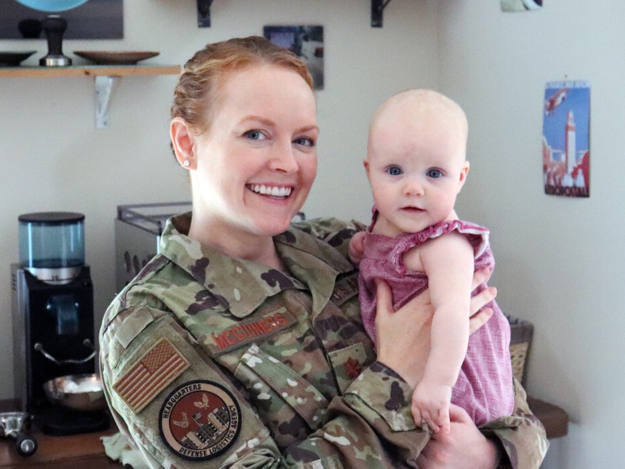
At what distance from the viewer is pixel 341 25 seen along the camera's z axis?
3.16m

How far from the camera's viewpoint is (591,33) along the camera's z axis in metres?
2.45

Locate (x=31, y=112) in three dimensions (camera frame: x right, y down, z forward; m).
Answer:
(-0.86, -0.37, 2.82)

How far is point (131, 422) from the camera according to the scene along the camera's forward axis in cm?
140

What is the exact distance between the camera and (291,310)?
157cm

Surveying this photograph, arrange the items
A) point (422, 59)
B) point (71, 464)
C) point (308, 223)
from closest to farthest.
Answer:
1. point (308, 223)
2. point (71, 464)
3. point (422, 59)

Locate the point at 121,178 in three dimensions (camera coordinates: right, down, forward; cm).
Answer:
(-61, -18, 294)

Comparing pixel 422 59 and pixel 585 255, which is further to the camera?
pixel 422 59

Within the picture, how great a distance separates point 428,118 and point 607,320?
116cm

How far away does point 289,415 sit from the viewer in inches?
56.5

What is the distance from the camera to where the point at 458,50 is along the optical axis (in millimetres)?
3147

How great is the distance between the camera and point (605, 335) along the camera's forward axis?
247 cm

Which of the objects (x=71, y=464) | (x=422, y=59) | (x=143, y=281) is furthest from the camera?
(x=422, y=59)

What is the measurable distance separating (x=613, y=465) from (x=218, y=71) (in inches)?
64.2

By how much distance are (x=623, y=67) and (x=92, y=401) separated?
65.0 inches

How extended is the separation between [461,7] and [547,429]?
1417 mm

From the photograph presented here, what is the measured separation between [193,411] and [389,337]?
1.15 feet

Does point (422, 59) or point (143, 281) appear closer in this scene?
point (143, 281)

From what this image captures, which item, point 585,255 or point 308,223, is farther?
point 585,255

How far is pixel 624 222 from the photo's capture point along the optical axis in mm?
2374

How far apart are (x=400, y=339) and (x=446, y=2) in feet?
6.53

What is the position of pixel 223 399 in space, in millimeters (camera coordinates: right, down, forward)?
(-132, 246, 1371)

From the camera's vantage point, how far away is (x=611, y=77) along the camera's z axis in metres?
2.38
